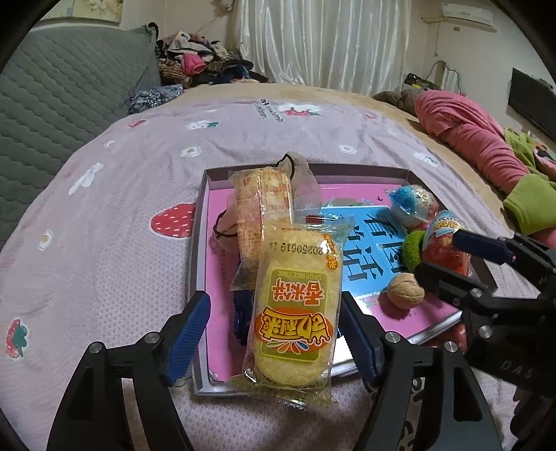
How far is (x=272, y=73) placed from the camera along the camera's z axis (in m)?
1.711

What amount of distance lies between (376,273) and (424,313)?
64 millimetres

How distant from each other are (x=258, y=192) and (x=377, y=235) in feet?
0.477

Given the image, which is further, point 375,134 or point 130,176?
point 375,134

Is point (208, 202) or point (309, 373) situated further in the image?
point (208, 202)

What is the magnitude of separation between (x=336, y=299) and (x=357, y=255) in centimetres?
11.3

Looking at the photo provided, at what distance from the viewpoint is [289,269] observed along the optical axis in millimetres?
99

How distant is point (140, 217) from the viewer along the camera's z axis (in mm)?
213

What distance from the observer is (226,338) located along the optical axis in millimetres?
138

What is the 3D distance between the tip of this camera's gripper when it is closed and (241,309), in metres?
0.026

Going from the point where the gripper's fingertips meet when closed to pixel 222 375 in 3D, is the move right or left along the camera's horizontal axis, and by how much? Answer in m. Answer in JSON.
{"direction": "left", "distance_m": 0.034}

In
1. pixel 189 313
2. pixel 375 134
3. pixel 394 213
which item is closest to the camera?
pixel 189 313

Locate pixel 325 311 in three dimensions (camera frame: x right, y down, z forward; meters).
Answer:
(0.023, 0.034, 0.091)

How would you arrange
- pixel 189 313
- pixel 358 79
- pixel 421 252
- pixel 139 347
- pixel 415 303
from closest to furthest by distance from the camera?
pixel 139 347 → pixel 189 313 → pixel 415 303 → pixel 421 252 → pixel 358 79

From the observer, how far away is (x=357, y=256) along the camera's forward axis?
0.642ft

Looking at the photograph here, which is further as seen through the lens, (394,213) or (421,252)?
(394,213)

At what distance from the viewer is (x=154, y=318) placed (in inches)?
5.57

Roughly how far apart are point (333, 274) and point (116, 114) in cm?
99.9

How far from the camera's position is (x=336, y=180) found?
0.275 m

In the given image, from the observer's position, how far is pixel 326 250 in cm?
10.2

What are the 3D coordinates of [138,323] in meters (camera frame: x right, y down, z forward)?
(-0.109, 0.069, 0.136)

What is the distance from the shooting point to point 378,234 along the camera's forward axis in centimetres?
21.8

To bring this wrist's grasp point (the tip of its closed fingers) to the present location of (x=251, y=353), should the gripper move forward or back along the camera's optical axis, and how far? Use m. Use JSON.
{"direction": "back", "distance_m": 0.037}

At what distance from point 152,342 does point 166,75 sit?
1.612 metres

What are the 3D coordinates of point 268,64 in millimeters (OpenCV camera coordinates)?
(-60, -1742, 1639)

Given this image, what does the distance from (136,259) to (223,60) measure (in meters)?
1.731

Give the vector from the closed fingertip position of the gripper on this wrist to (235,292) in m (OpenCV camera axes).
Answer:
(-0.027, 0.003, 0.015)
